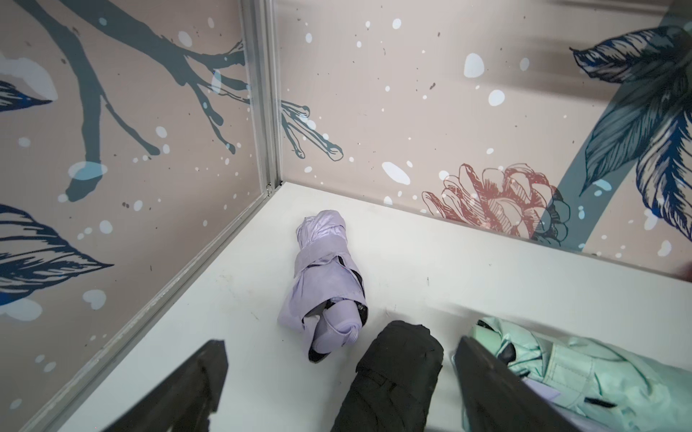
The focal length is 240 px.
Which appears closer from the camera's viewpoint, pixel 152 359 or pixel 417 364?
pixel 417 364

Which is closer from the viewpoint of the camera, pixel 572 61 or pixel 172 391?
pixel 172 391

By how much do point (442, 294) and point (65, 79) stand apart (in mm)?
452

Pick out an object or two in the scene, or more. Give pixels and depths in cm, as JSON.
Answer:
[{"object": "black umbrella", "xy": [393, 377], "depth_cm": 20.9}]

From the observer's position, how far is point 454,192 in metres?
0.481

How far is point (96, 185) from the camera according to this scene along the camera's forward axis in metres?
0.251

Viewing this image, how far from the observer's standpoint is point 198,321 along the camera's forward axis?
0.274 metres

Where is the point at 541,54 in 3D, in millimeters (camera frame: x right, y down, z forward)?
(293, -215, 353)

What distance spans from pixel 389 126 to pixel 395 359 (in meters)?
0.364

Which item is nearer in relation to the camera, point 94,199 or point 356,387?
point 356,387

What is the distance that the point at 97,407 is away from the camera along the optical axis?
20.9 cm

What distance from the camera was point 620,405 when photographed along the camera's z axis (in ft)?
0.636

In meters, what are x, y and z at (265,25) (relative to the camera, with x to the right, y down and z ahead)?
(-0.125, -0.284, 0.396)

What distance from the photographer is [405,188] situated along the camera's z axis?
504 mm

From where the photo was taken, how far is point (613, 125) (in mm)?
372

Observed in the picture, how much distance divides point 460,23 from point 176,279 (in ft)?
1.831

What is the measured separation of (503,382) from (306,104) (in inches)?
19.18

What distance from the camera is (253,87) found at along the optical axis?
0.440m
